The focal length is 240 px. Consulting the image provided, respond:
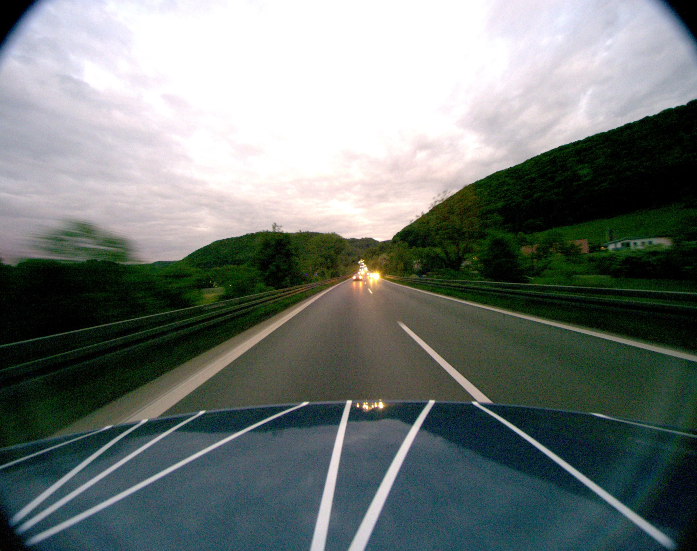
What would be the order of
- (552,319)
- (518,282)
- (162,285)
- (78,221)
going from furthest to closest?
(518,282)
(162,285)
(78,221)
(552,319)

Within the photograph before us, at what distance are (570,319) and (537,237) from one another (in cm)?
9134

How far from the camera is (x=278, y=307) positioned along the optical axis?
37.4 feet

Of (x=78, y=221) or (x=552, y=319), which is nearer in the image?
(x=552, y=319)

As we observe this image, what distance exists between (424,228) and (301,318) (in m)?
28.8

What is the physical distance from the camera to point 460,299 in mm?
13718

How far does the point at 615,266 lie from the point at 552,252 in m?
14.3

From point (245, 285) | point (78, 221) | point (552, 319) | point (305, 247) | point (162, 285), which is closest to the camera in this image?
point (552, 319)

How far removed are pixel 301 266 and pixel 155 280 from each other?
28281 millimetres

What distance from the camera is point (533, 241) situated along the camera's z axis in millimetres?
79604

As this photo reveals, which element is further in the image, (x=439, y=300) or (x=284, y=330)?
(x=439, y=300)

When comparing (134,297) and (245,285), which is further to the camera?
(245,285)

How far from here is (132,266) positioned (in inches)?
397

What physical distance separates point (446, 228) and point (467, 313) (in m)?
25.0

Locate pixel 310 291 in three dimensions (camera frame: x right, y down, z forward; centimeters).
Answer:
(-326, 110, 2004)

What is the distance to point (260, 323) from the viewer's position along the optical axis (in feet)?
28.0

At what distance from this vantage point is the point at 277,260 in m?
32.1

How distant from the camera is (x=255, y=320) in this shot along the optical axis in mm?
8181

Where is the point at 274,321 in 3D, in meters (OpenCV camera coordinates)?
(-2.80, 1.63, 9.15)

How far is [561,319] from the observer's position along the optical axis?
7335 mm

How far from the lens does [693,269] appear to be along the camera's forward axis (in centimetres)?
4172

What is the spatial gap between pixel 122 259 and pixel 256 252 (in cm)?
3106

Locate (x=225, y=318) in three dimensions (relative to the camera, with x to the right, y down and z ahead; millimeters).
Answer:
(-4061, 1327, 8003)
